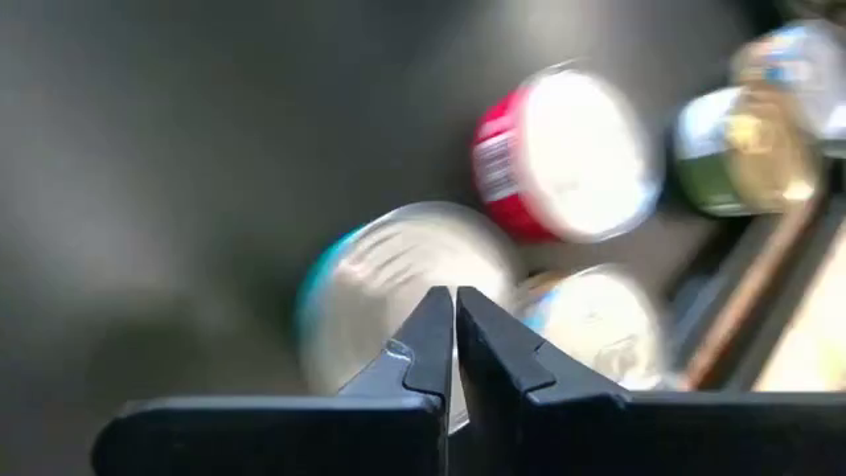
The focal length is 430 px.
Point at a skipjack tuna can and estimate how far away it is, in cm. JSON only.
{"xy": [569, 169], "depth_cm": 21.2}
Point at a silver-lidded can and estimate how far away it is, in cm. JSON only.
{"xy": [588, 310], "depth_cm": 21.4}
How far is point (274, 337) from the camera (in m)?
0.180
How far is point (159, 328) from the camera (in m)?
0.163
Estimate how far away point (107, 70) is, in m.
0.163
